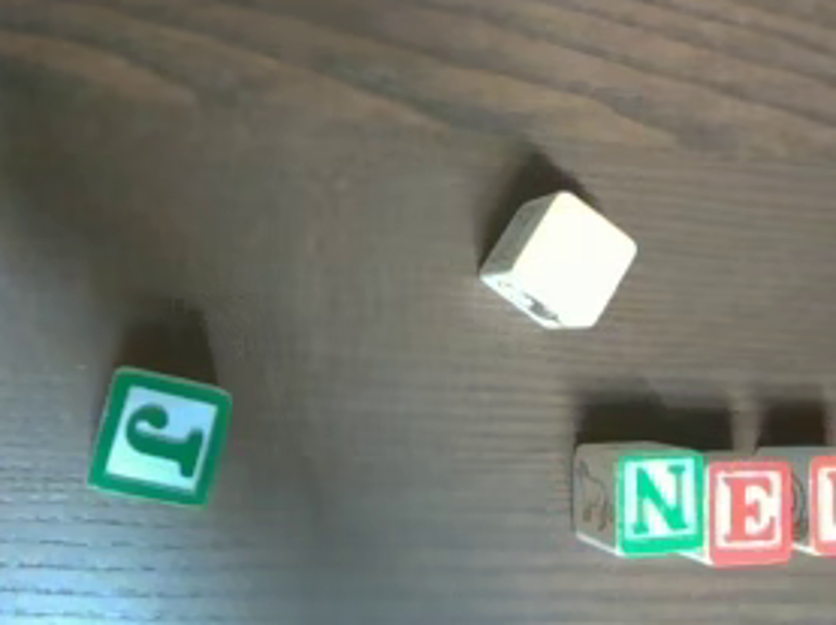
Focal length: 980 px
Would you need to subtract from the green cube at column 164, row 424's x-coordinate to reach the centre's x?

no

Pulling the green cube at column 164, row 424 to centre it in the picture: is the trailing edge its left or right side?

left

